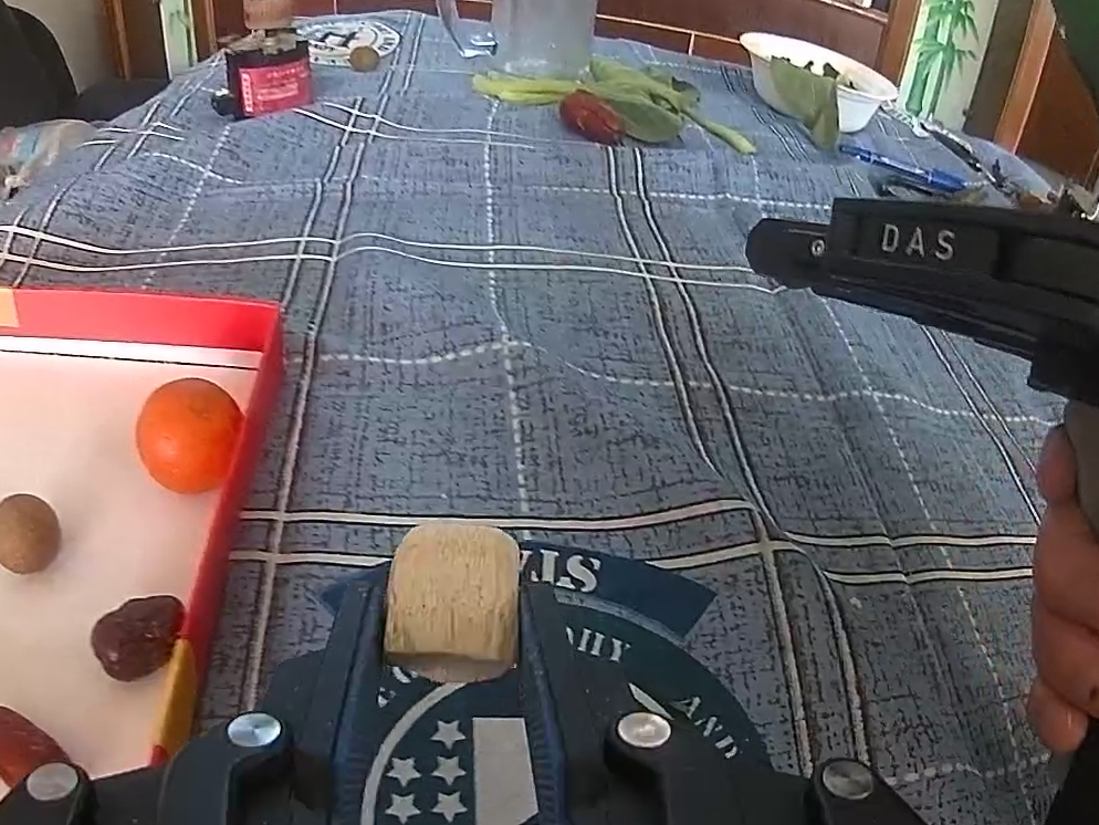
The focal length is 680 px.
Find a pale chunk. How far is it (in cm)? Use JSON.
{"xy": [453, 601], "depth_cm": 11.0}
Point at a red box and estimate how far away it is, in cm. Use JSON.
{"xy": [213, 546], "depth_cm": 15.1}
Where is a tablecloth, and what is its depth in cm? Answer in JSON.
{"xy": [512, 341], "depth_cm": 24.7}
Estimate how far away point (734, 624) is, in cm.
16.8
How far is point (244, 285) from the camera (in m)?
0.271
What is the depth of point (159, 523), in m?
0.180
